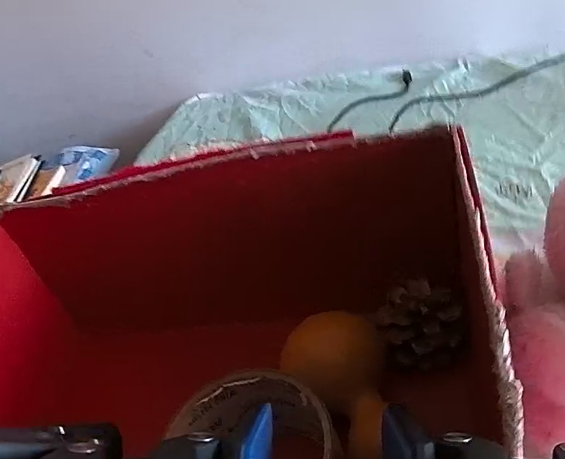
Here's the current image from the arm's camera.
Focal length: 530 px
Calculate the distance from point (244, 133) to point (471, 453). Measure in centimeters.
52.5
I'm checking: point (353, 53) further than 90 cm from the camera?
Nope.
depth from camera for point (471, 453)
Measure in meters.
0.082
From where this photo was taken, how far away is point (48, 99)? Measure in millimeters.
758
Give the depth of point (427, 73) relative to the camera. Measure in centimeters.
57.8
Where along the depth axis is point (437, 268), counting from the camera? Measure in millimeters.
298
